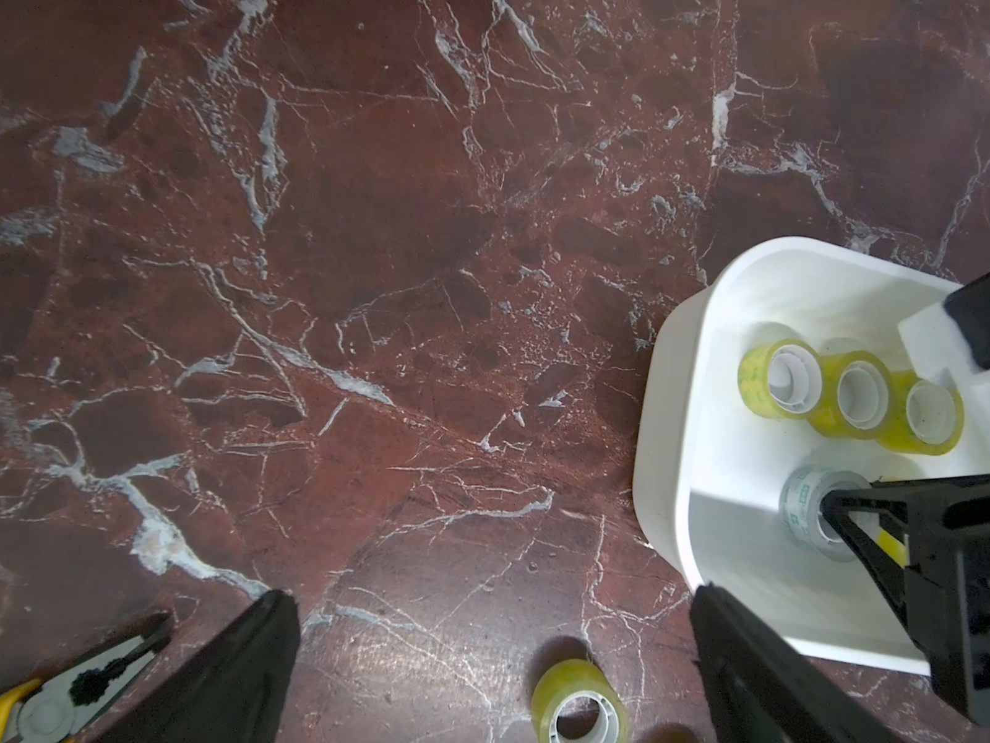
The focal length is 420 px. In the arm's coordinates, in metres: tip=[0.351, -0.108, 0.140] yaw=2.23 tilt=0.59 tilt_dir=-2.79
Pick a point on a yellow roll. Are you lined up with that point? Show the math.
Yellow roll: pixel (925, 429)
Where the gripper would land: (447, 496)
Error right in the picture ~ 0.278 m
Error up in the picture ~ 0.030 m
Picture right, in the arm's axes = (cos(yaw), sin(yaw)) = (cos(2.23), sin(2.23)) = (-0.612, 0.790)
Picture up, in the arm's axes = (-sin(yaw), cos(yaw)) = (-0.790, -0.612)
Move = error right * picture right + error up * picture up = 0.278 * (-0.612, 0.790) + 0.030 * (-0.790, -0.612) = (-0.194, 0.201) m
Target = tip + move = (0.351, -0.108) + (-0.194, 0.201) = (0.157, 0.093) m
Length of the move = sqrt((-0.194)**2 + 0.201**2) = 0.279 m
Lined up (within 0.02 m)? 0.279 >= 0.02, so no
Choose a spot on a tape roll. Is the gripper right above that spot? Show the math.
Tape roll: pixel (781, 382)
Where the gripper would land: (447, 496)
Error right in the picture ~ 0.196 m
Error up in the picture ~ 0.056 m
Picture right, in the arm's axes = (cos(yaw), sin(yaw)) = (cos(2.23), sin(2.23)) = (-0.612, 0.790)
Picture up, in the arm's axes = (-sin(yaw), cos(yaw)) = (-0.790, -0.612)
Move = error right * picture right + error up * picture up = 0.196 * (-0.612, 0.790) + 0.056 * (-0.790, -0.612) = (-0.164, 0.121) m
Target = tip + move = (0.351, -0.108) + (-0.164, 0.121) = (0.187, 0.013) m
Length of the move = sqrt((-0.164)**2 + 0.121**2) = 0.204 m
Lined up (within 0.02 m)? 0.204 >= 0.02, so no
